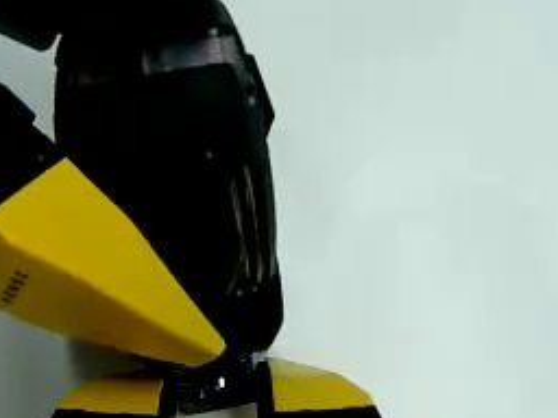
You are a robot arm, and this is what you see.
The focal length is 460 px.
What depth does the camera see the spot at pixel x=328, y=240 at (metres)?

0.159

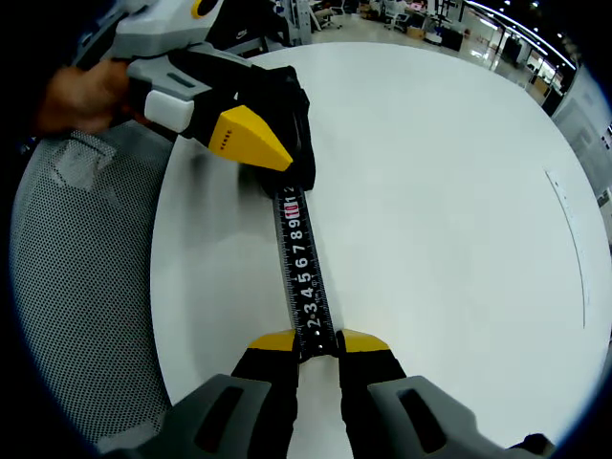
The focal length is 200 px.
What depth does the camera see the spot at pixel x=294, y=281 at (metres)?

0.123

